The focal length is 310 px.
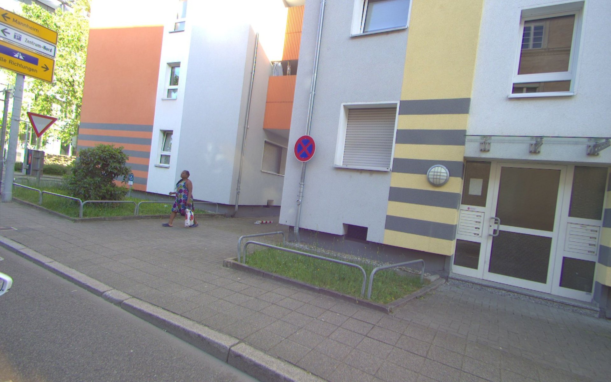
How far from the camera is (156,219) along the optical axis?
965 centimetres

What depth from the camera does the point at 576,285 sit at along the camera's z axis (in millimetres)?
5174

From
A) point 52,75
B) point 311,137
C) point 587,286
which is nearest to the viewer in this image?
point 587,286

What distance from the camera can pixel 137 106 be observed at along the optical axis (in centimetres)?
1420

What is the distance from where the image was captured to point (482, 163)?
19.3ft

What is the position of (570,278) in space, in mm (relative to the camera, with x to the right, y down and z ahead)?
(4342, 1248, 5179)

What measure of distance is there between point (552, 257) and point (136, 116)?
1559cm

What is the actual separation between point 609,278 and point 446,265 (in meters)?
2.22

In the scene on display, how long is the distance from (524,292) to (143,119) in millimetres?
14857

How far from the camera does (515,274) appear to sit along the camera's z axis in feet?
18.3

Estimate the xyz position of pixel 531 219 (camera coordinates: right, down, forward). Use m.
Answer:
(5.51, 0.47, 7.69)

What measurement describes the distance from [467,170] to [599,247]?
228cm

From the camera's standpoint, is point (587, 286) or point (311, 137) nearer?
point (587, 286)

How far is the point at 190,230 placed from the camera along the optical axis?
28.1 feet

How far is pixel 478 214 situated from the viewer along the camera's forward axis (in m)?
5.89

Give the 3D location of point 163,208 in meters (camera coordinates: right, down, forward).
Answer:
(-4.97, 0.29, 10.86)

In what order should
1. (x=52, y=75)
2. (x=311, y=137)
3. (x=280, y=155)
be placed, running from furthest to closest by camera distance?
(x=280, y=155) > (x=52, y=75) > (x=311, y=137)

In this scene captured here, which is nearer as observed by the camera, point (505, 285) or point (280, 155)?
point (505, 285)

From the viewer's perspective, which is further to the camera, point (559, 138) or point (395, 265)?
point (395, 265)

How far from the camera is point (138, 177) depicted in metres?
14.0

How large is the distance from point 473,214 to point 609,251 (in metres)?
1.91

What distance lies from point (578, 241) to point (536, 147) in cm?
163

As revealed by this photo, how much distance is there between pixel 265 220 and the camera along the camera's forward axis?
13.1 meters
